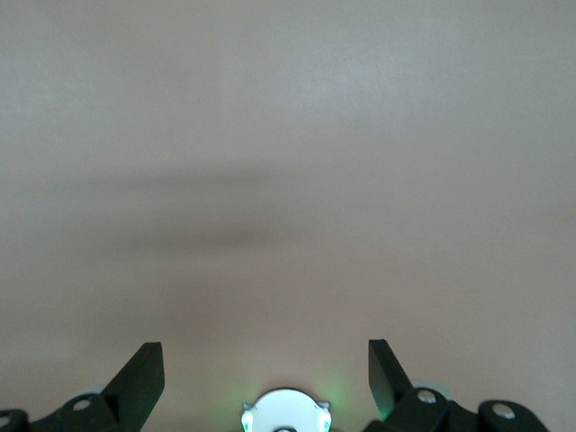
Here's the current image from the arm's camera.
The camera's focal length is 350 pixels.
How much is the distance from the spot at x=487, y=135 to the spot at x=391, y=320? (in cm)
Around 37.9 centimetres.
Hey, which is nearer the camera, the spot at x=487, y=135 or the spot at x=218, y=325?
Looks like the spot at x=487, y=135.
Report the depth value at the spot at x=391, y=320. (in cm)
I'd estimate 68.1 centimetres.
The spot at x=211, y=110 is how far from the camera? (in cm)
Somewhere near 57.5 centimetres.
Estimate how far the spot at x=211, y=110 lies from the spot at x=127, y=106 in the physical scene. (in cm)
14.1 centimetres
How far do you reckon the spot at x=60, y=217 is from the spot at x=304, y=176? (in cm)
Close to 44.7 centimetres.
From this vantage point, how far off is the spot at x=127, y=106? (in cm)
Somewhere near 57.4 centimetres.
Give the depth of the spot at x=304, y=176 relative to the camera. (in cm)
Roughly 60.4 centimetres from the viewpoint.
